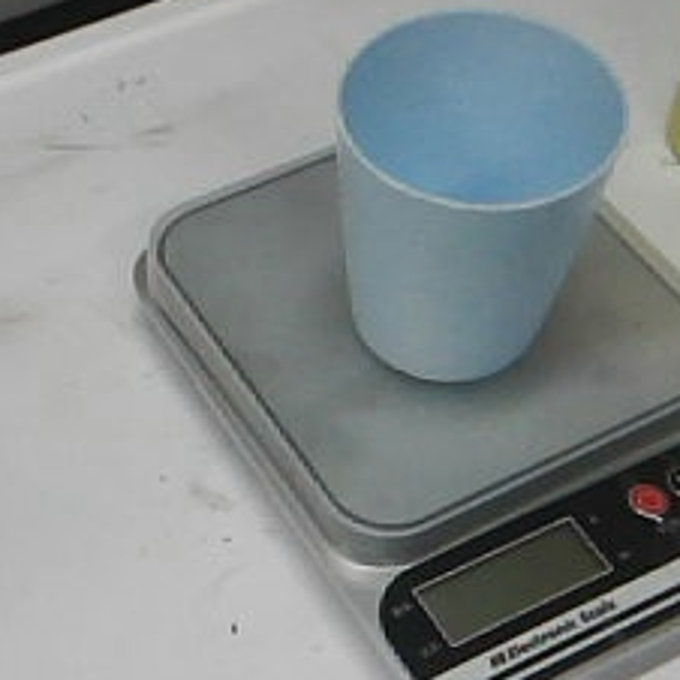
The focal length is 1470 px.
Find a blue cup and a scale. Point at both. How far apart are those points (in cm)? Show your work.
Blue cup: at (482, 121), depth ≈ 42.2 cm
Scale: at (537, 528), depth ≈ 42.5 cm
Gap across the image ≈ 11.7 cm
Depth gap = 42.5 - 42.2 = 0.3 cm
Total distance = sqrt(gap across the image^2 + depth gap^2) = sqrt(11.7^2 + 0.3^2) = 11.7 cm
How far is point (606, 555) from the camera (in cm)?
42.1
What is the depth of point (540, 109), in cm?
41.1
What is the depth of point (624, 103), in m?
0.379
